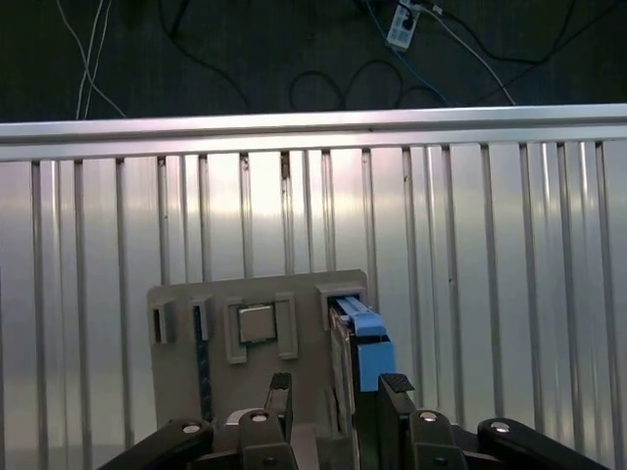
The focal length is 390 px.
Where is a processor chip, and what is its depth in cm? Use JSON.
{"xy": [257, 324], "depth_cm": 35.5}
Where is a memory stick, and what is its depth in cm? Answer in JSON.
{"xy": [204, 362], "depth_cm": 34.8}
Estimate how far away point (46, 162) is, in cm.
36.9
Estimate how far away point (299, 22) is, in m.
1.226
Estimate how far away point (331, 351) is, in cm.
34.8
